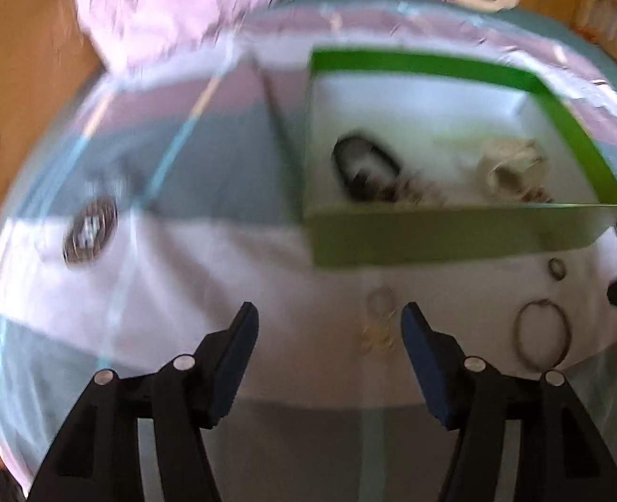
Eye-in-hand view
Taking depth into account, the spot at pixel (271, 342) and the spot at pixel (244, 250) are 7cm apart.
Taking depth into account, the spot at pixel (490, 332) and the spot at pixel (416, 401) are 7cm apart.
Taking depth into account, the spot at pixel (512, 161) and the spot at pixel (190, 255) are 27cm apart.
